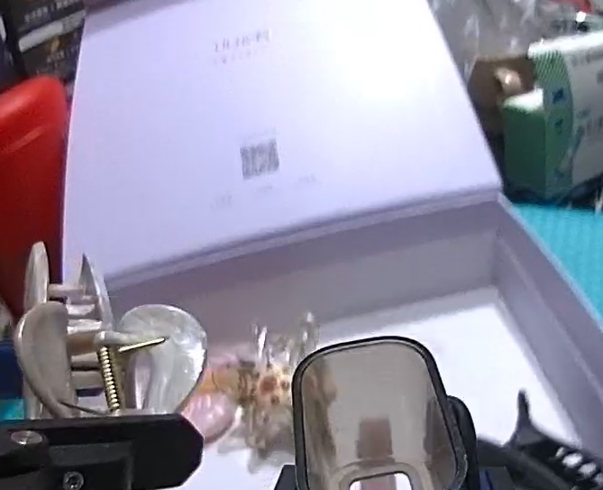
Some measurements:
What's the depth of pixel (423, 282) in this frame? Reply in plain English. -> Seen from the camera, pixel (423, 282) lies at a depth of 27.7 centimeters.
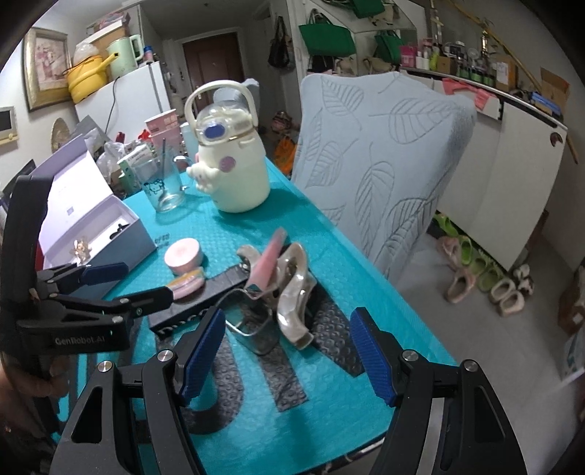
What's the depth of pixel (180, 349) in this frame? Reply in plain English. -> Seen from the camera, pixel (180, 349) lies at a depth of 7.6 centimeters.
